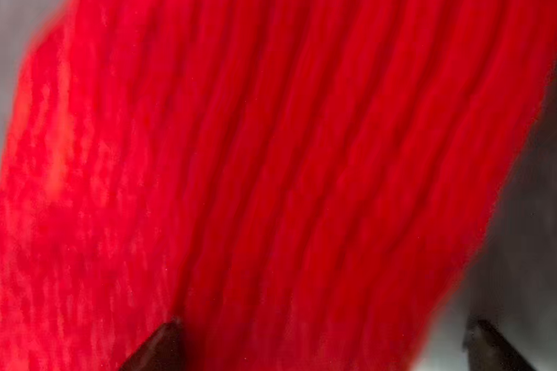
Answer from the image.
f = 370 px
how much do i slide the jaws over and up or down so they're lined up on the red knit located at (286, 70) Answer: 1.0 cm to the left; 6.0 cm up
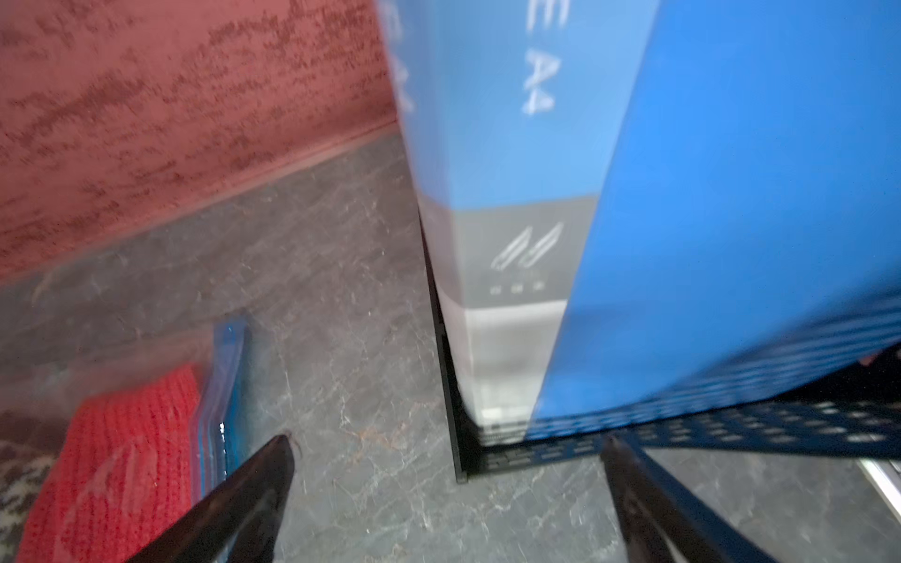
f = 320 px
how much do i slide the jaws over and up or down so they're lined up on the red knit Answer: 26.6 cm to the left; 16.6 cm down
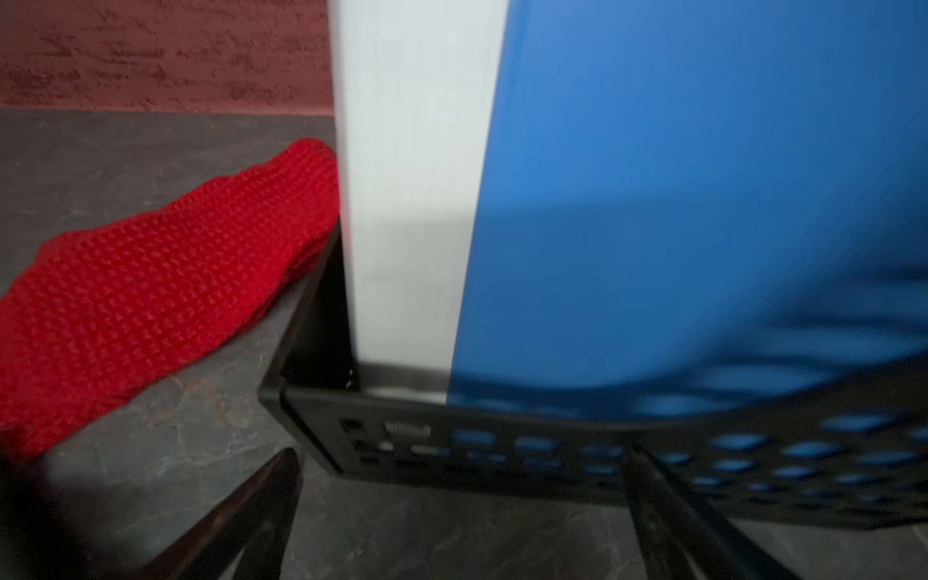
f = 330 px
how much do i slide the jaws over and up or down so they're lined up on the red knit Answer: 17.4 cm to the left; 0.7 cm up
